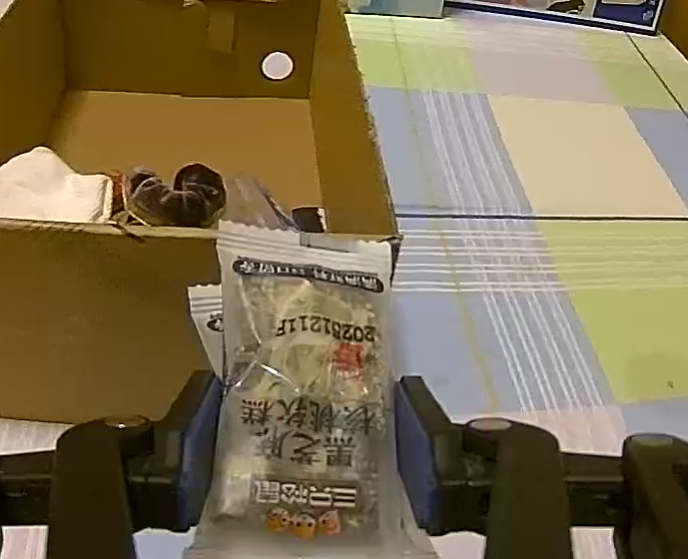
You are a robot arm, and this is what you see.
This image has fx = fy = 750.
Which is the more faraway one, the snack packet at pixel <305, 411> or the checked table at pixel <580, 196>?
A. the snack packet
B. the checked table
B
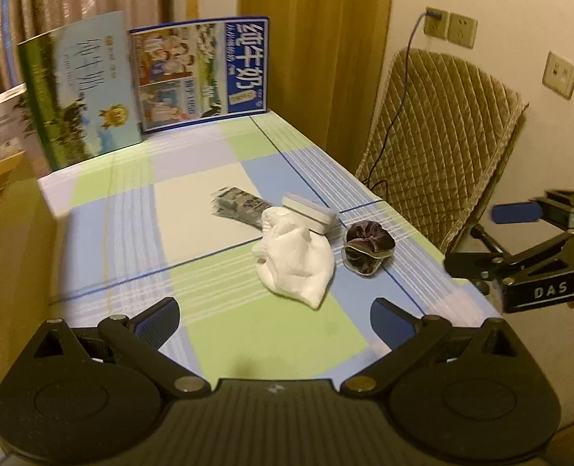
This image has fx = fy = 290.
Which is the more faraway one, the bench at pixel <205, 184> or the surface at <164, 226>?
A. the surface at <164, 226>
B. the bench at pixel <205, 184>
B
